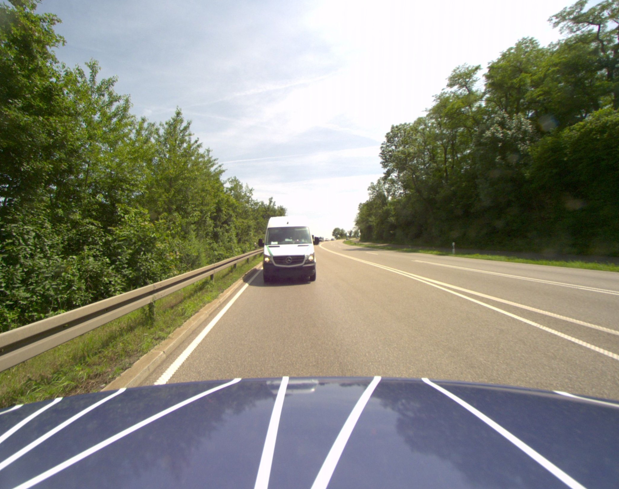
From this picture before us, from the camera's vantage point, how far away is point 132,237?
7.80 m

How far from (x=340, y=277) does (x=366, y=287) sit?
232 centimetres

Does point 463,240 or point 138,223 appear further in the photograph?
point 463,240

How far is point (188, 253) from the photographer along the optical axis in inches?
426

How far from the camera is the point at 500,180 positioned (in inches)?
985

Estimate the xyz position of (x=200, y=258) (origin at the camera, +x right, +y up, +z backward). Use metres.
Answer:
(-5.14, -0.67, -12.21)

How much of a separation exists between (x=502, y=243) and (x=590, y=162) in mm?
11303

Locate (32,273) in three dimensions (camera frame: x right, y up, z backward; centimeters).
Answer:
(-519, -54, -463)

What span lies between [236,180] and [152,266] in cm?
3053

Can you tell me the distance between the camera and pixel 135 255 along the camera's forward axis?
7487 millimetres

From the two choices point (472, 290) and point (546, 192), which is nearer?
point (472, 290)

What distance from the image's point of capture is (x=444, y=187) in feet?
136

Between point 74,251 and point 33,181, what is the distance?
2.44 metres

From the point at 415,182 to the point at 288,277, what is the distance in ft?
127

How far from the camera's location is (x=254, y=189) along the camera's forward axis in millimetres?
36957

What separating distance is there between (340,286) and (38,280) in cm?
789

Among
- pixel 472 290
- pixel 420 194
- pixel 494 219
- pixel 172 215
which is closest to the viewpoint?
pixel 472 290

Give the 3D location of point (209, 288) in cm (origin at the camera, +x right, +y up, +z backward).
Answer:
(-316, -136, -823)

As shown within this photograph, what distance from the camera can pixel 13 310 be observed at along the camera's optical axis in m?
4.03

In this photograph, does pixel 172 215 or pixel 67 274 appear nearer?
pixel 67 274

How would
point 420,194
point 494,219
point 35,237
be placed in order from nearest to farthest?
point 35,237
point 494,219
point 420,194

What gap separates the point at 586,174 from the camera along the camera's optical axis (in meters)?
18.4

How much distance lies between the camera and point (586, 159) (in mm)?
18289
